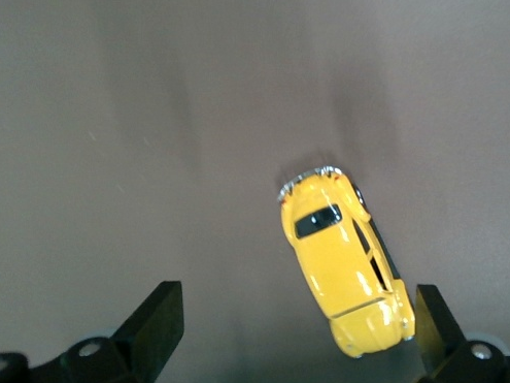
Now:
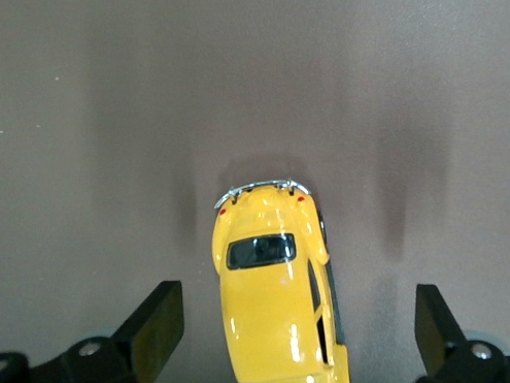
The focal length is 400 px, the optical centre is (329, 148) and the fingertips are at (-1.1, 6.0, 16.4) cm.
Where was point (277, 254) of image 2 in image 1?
[329, 220]
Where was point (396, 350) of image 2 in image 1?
[442, 276]
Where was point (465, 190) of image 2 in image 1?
[462, 139]
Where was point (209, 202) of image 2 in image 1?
[271, 198]
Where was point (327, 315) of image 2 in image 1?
[378, 256]
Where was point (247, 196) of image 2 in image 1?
[299, 187]
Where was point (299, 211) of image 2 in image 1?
[338, 187]
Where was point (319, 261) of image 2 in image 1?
[363, 220]
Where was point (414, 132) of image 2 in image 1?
[410, 106]
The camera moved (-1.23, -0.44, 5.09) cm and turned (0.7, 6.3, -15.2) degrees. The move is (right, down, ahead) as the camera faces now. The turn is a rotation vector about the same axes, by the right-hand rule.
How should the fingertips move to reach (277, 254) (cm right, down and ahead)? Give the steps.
Match in image 1: (329, 220)
Lens distortion: small
Without the rotation = (329, 220) rotated by (-0.7, -6.3, 15.2) degrees = (265, 217)
Shift in y = 217 - 254 = -37 px
Pixels from centre = 217 - 148 = 69 px
Depth = (focal length * move down - pixels from centre * move ahead) / shift = (400 * (-0.44) - 69 * 5.09) / (-37) = (-176 - 351.21) / (-37) = -527.21 / (-37) = 14.2 cm
Right of the camera = (x - centre x) * depth / focal length = (277 - 329) * 14.2 / 400 = -1.8 cm
Down from the camera = (y - centre y) * depth / focal length = (254 - 148) * 14.2 / 400 = 3.8 cm
Offset = (right, down, depth) - fingertips = (-1.8, 3.8, 14.2) - (-1.1, 6.0, 16.4) = (-0.7, -2.2, -2.2) cm
Between the fingers? no
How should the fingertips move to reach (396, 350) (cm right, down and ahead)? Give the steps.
Match in image 1: (442, 276)
Lens distortion: small
Without the rotation = (442, 276) rotated by (-0.7, -6.3, 15.2) degrees = (359, 298)
Shift in y = 298 - 350 = -52 px
Pixels from centre = 298 - 148 = 150 px
Depth = (focal length * move down - pixels from centre * move ahead) / shift = (400 * (-0.44) - 150 * 5.09) / (-52) = (-176 - 763.5) / (-52) = -939.5 / (-52) = 18.1 cm
Right of the camera = (x - centre x) * depth / focal length = (396 - 329) * 18.1 / 400 = 3.0 cm
Down from the camera = (y - centre y) * depth / focal length = (350 - 148) * 18.1 / 400 = 9.1 cm
Offset = (right, down, depth) - fingertips = (3.0, 9.1, 18.1) - (-1.1, 6.0, 16.4) = (4.1, 3.1, 1.7) cm
Between the fingers? no
